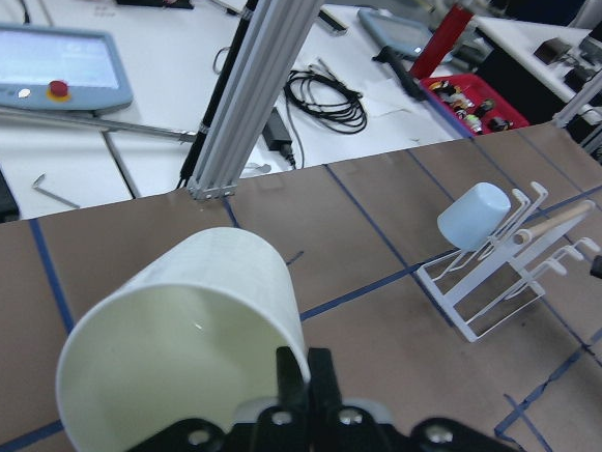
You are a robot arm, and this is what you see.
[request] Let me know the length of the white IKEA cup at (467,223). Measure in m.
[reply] roughly 0.103 metres
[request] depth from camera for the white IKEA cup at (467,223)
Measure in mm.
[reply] roughly 690 millimetres
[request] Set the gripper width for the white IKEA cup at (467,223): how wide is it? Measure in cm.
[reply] roughly 6.5 centimetres
